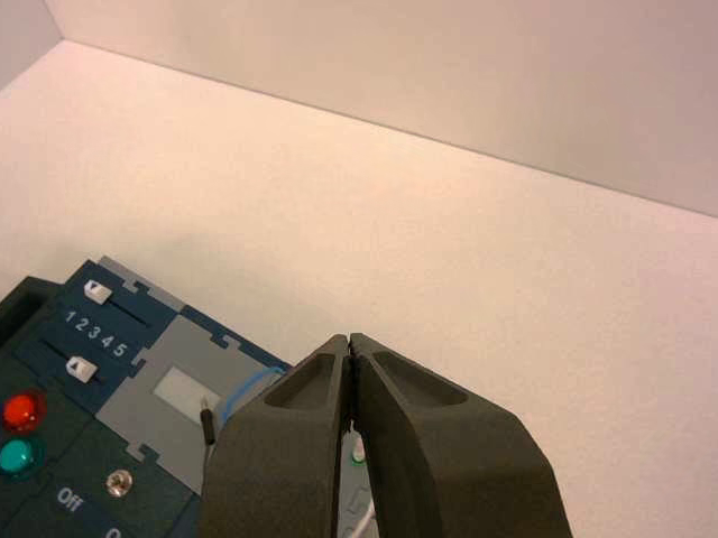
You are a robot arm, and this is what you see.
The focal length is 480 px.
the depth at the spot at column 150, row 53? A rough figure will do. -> 68cm
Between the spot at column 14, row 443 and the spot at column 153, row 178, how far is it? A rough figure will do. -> 35cm
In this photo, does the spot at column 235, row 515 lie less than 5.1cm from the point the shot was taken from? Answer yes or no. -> No
